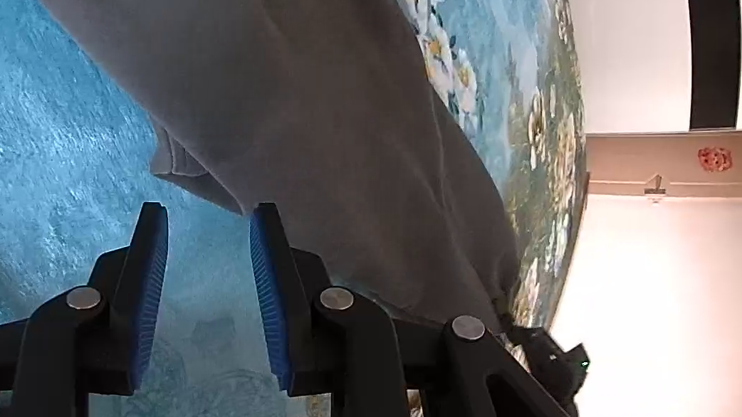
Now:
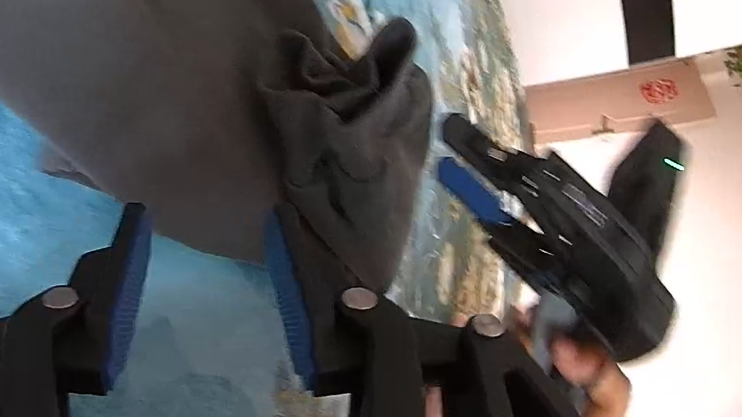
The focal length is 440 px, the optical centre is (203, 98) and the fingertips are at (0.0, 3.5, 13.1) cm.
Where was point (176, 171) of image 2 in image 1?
[285, 183]
